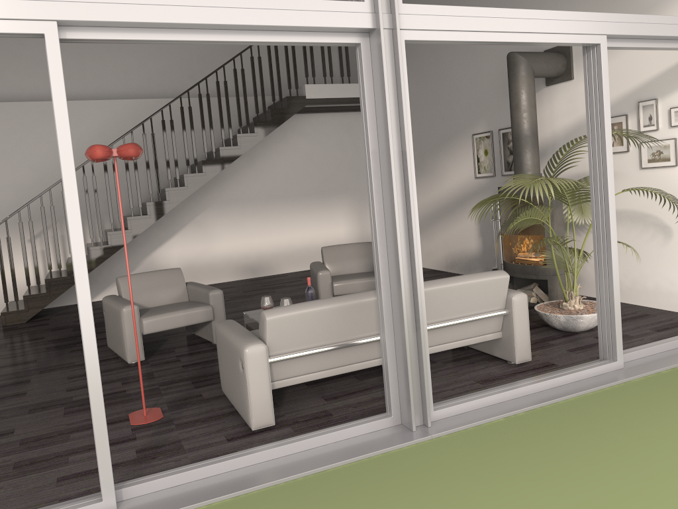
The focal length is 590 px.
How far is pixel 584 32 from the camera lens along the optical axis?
369 centimetres

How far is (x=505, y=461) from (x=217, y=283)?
722 cm

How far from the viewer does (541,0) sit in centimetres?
639

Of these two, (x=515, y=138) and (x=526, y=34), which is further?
(x=515, y=138)

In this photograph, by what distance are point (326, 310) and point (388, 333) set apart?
47cm

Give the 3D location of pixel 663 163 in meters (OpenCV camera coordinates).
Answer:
(2.91, -0.61, 5.27)

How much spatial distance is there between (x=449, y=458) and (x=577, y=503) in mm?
662

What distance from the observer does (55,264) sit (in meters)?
8.64

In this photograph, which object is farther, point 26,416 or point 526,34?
point 26,416

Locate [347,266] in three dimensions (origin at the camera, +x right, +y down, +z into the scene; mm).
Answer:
(104, 406, 6819)

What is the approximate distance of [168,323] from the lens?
523cm

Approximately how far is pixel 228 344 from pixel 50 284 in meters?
5.08

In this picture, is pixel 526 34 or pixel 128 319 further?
pixel 128 319

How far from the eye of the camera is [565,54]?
6.15 meters

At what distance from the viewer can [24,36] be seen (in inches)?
99.3

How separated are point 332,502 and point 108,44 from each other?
914 centimetres

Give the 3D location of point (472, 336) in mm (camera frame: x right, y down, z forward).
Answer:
(951, 745, 4184)

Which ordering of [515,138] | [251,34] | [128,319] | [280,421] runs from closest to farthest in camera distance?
1. [251,34]
2. [280,421]
3. [128,319]
4. [515,138]

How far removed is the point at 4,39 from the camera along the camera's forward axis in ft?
30.0

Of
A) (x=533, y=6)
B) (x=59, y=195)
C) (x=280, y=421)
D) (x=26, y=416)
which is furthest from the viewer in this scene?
(x=59, y=195)

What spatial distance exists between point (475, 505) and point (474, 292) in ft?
5.73

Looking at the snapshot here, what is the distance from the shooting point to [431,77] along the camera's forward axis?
335 inches

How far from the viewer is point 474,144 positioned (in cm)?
774
